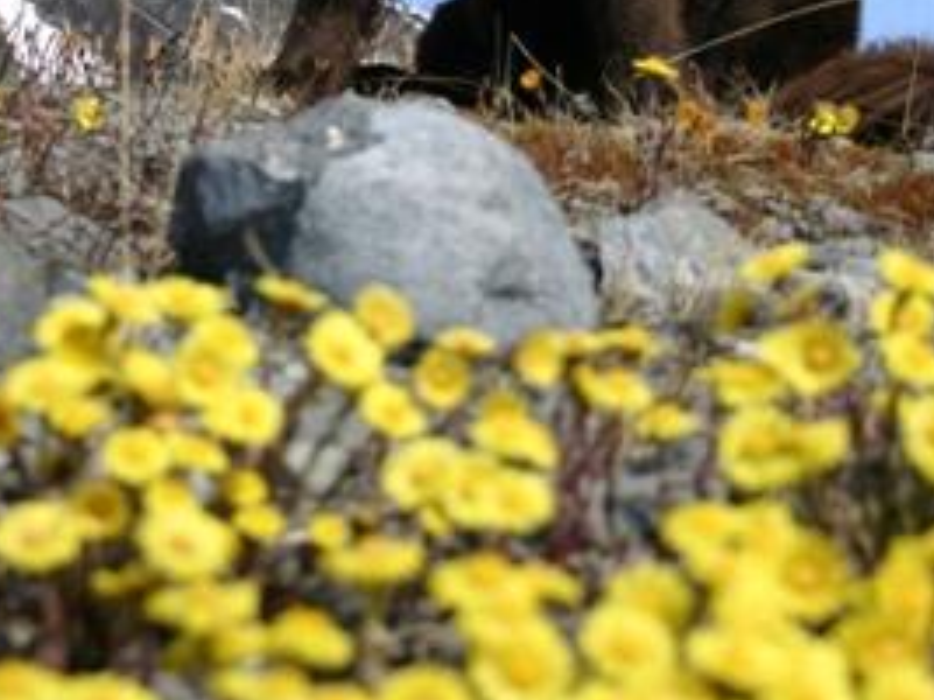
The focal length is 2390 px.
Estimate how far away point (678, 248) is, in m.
3.984
